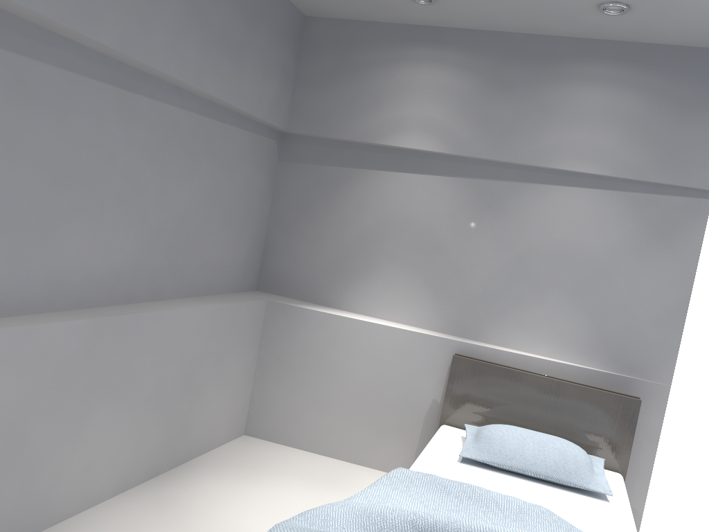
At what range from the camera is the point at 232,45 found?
3241 millimetres

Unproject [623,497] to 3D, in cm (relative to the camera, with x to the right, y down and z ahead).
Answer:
(128, 111, 293)

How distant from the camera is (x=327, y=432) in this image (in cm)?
388

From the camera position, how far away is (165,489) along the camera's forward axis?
3.10m

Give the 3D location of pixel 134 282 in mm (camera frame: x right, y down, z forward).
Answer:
(-1086, 84, 3033)

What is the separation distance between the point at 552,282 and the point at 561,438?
0.92 m

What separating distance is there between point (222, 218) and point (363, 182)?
944 mm

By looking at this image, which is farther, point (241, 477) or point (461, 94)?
point (461, 94)

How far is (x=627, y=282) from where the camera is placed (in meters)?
3.50

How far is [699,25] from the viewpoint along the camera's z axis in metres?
3.05

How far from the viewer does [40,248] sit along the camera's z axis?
96.5 inches

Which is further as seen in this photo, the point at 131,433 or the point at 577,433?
the point at 577,433

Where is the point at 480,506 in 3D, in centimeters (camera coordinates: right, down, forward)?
(50, 96, 244)

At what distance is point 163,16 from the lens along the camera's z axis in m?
2.68

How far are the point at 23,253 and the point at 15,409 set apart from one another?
23.2 inches

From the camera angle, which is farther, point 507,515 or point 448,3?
point 448,3

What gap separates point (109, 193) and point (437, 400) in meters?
2.19

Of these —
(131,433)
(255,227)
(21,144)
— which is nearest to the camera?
(21,144)

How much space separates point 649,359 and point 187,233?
8.80ft

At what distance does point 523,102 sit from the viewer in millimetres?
3609

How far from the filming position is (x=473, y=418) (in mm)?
3558

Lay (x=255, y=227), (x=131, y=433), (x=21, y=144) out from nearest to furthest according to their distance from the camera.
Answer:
(x=21, y=144) → (x=131, y=433) → (x=255, y=227)

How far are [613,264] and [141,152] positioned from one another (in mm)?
2622
